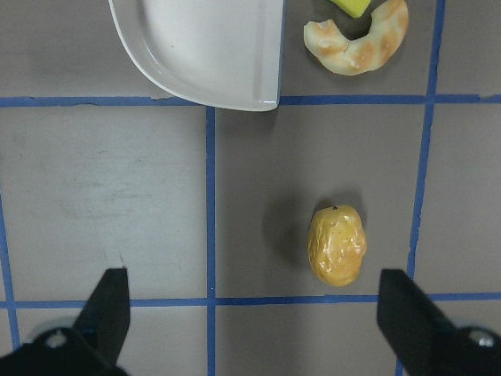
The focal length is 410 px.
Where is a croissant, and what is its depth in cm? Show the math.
Pixel: (345, 57)
Endpoints: (314, 55), (408, 24)
Apparent size = √((408 - 314)² + (55 - 24)²) = 99 px
Physical size ≈ 9.3 cm
Distance = focal length · physical size / apparent size = 410 · 9.3 / 99 = 38.5 cm
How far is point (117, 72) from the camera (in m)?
0.445
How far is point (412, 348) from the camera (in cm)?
11.6
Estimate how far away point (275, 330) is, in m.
0.484
